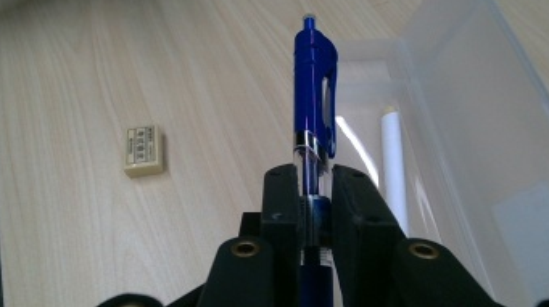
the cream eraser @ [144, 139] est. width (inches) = 0.9
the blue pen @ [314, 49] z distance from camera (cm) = 10.7
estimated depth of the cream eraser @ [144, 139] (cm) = 22.8
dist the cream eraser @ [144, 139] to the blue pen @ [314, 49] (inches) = 6.2
